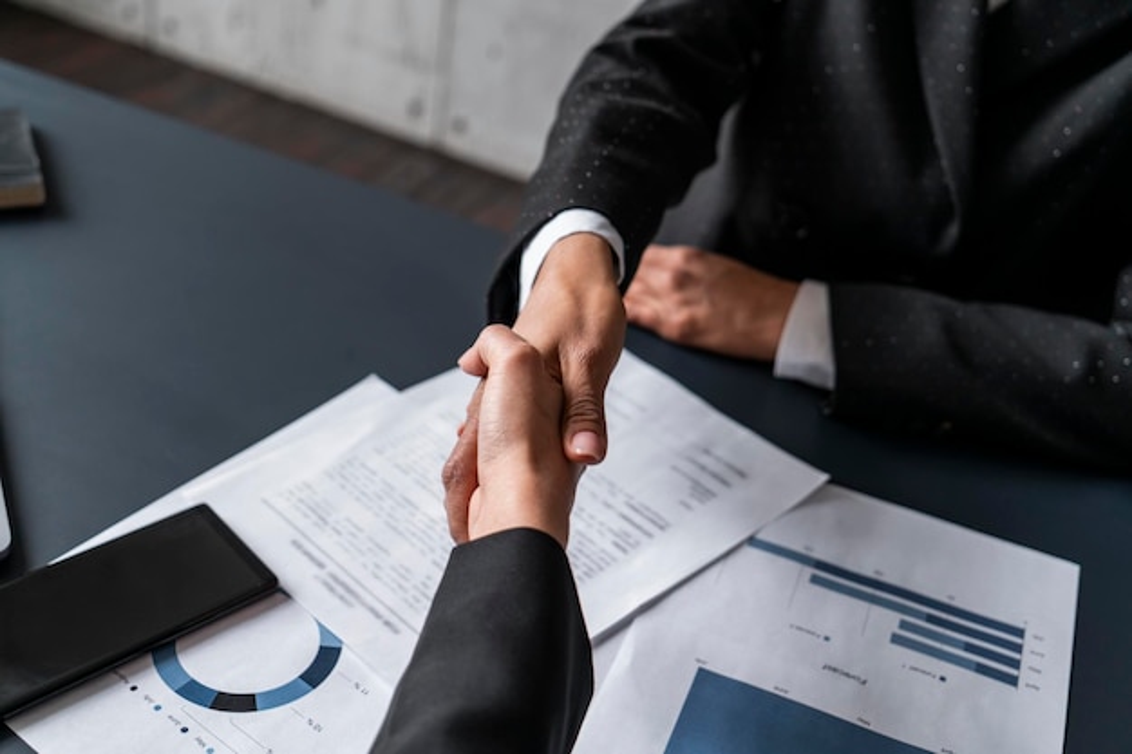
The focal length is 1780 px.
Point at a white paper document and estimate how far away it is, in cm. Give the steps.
Position in the image: (407, 543)
Edge pixels: (245, 537), (820, 472)
Apparent size = √((820 - 245)² + (537 - 472)²) = 579 px
Actual size ≈ 28.6 cm
Distance = focal length × actual size / apparent size = 1780 × 28.6 / 579 = 87.9 cm
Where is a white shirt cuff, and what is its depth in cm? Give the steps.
Position in the image: (807, 339)
Edge pixels: (805, 382), (811, 281)
Apparent size = √((811 - 805)² + (382 - 281)²) = 101 px
Actual size ≈ 5.8 cm
Distance = focal length × actual size / apparent size = 1780 × 5.8 / 101 = 102.2 cm
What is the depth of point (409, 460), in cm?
89.9
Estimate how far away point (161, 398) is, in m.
0.90
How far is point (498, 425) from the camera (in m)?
0.81
